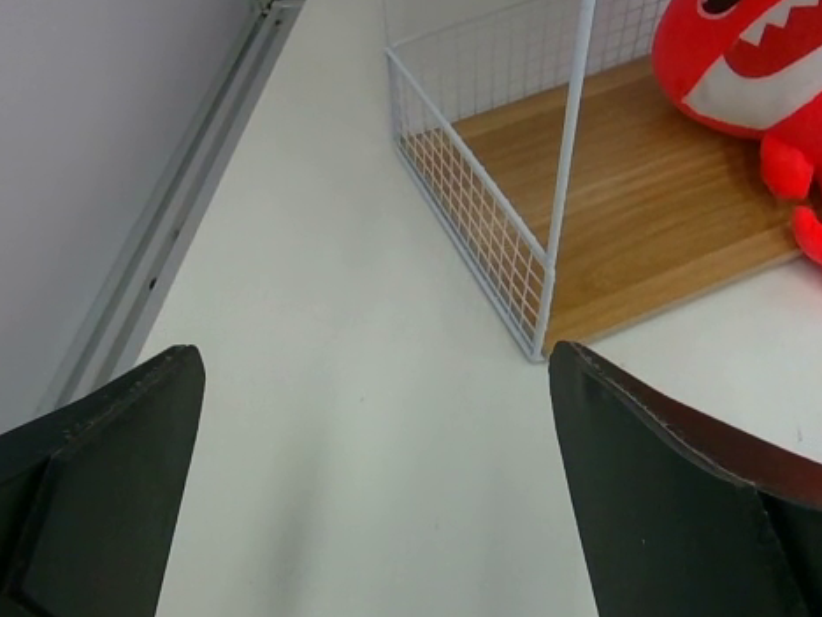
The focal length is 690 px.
The red shark sits on which side of the fingers, left or right? For alignment with the red shark, the direction of travel is right.
Compute the distance along the gripper's forward axis from the finger tips to the red shark. Report lengths in millimetres. A rough figure will do. Along where the gripper points, the separation between its tips and the red shark is 249mm.
